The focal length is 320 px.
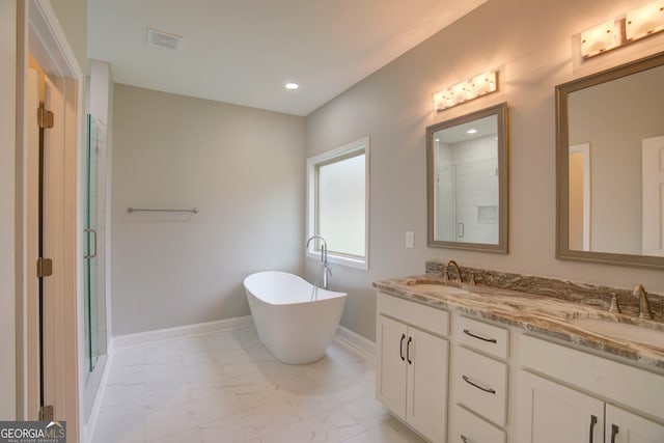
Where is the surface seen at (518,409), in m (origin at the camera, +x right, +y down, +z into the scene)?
(0.79, 0.80, 1.34)

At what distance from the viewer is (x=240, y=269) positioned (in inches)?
155

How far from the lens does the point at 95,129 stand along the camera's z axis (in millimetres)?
2605

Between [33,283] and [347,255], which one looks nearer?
[33,283]

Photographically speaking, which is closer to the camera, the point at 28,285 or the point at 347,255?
the point at 28,285

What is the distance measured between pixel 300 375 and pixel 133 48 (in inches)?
121

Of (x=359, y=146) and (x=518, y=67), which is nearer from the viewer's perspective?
(x=518, y=67)

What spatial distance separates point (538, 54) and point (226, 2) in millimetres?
1953

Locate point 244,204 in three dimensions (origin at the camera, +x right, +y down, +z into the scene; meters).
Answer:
(-1.09, -0.21, 3.96)

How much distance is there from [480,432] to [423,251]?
1278 millimetres

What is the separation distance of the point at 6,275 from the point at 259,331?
256 cm

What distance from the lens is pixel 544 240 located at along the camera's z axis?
1785 millimetres

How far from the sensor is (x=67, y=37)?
151cm

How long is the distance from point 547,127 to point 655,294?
0.95 meters

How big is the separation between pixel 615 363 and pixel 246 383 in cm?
240

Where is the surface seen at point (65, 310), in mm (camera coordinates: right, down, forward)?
(-1352, 453, 1612)

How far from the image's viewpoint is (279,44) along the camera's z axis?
2562 millimetres

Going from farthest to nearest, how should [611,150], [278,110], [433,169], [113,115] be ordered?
1. [278,110]
2. [113,115]
3. [433,169]
4. [611,150]

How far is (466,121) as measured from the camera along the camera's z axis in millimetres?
2184

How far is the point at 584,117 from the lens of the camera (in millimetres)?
1621

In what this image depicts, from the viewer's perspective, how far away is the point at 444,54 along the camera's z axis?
2.35 metres

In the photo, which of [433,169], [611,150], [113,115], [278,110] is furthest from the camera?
[278,110]

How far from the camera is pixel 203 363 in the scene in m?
2.95
